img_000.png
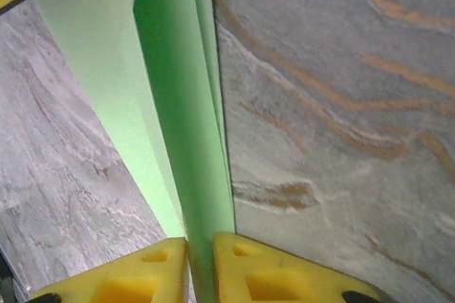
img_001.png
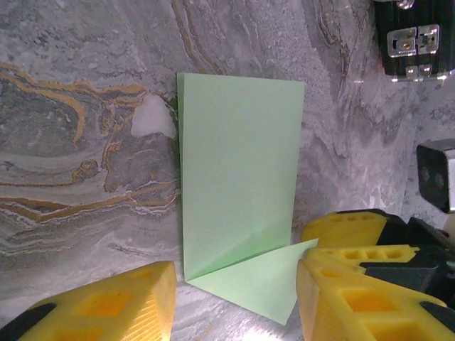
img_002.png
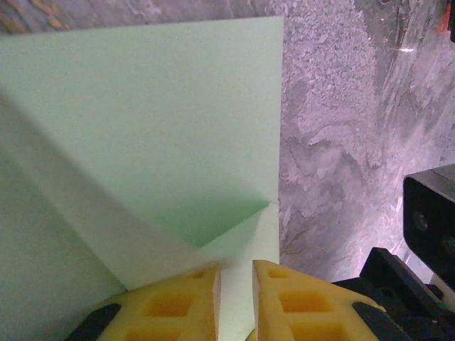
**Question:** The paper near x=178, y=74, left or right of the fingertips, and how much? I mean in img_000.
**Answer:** Left: 0.6 cm

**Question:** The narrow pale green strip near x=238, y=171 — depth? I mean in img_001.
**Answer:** Approx. 15.9 cm

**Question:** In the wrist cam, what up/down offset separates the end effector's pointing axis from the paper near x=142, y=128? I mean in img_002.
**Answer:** Up: 5.5 cm

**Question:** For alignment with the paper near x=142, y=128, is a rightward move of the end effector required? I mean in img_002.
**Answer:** No

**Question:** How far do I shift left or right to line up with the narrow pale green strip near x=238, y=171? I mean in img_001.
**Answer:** Right: 0.2 cm

